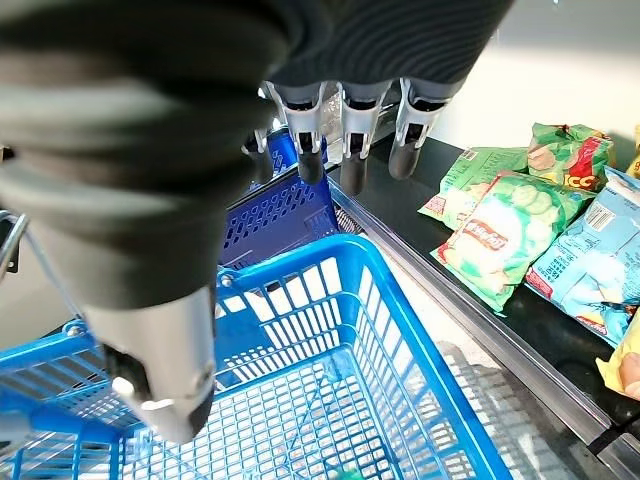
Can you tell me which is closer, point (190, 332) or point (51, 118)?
point (51, 118)

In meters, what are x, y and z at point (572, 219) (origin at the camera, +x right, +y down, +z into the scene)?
(0.375, -0.051, 0.443)

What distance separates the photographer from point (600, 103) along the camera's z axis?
0.479 m

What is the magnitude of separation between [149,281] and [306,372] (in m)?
0.379

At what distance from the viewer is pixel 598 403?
384 mm

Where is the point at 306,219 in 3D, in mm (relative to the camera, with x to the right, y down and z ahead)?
(4, -73, 638)

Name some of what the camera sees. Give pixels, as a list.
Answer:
- green packet (497,235)
- pale blue packet (589,270)

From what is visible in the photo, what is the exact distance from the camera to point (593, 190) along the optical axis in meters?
0.449

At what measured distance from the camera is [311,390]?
41.1 cm

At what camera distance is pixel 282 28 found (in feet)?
0.170

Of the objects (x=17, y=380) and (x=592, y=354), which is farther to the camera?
(x=592, y=354)

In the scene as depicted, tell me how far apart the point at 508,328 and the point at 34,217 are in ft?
1.868

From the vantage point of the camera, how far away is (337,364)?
0.417 meters

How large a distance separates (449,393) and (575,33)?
590 mm

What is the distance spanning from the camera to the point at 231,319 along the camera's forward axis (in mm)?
308

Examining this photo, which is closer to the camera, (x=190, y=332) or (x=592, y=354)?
(x=190, y=332)

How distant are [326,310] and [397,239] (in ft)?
1.320

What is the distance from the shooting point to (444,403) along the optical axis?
0.191 metres
